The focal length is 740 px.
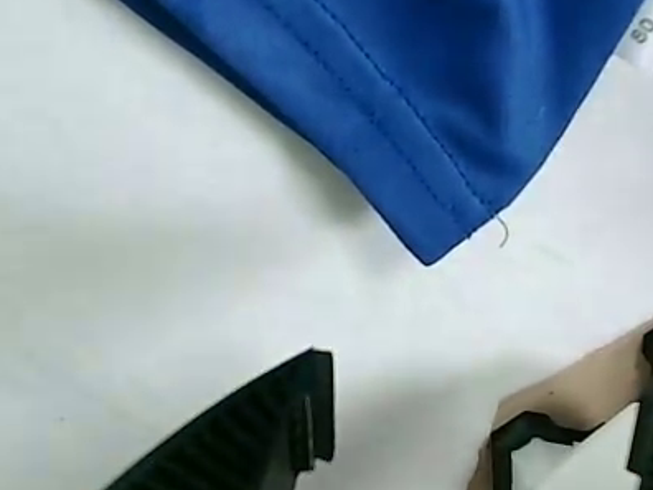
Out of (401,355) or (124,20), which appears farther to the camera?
(401,355)

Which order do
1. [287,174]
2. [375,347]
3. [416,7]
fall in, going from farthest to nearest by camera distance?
[375,347] > [287,174] > [416,7]

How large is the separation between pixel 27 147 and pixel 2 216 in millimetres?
18

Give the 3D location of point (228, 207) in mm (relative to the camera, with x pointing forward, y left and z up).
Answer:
(170, 22, 9)

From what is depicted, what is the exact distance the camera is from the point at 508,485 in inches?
9.07

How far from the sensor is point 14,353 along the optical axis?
0.600 ft

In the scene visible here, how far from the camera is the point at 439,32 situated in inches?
5.41

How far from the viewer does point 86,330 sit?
0.599 ft

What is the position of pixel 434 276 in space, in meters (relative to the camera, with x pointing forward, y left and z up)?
(0.188, -0.028, -0.008)

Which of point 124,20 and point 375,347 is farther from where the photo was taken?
point 375,347

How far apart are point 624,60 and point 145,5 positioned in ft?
0.33

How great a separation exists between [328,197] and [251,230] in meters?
0.02

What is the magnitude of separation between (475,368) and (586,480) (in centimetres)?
4.3

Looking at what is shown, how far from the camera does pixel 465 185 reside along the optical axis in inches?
5.83

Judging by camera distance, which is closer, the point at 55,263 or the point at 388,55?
the point at 388,55

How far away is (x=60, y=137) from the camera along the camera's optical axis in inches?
6.19

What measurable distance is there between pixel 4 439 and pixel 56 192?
75mm

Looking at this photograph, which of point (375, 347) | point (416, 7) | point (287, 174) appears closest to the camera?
point (416, 7)

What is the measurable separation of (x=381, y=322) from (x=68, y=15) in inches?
4.01

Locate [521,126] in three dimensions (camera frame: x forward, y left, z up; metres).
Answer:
(0.143, -0.038, 0.023)

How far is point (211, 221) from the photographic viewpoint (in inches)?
6.76

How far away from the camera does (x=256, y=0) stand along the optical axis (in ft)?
0.45

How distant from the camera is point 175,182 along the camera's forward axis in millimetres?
165
